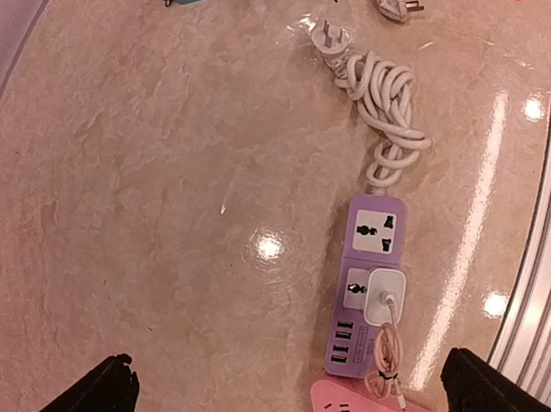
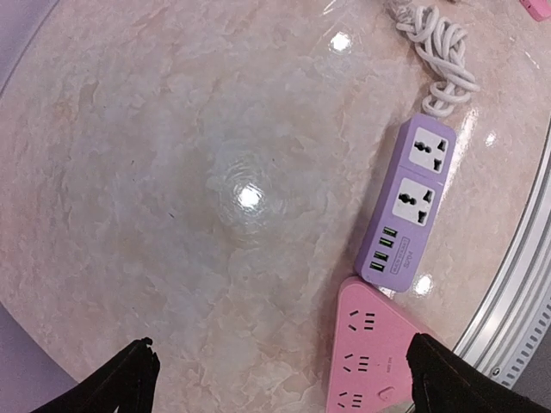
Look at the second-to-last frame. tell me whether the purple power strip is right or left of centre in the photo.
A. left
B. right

B. right

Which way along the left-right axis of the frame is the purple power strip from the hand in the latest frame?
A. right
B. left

A. right

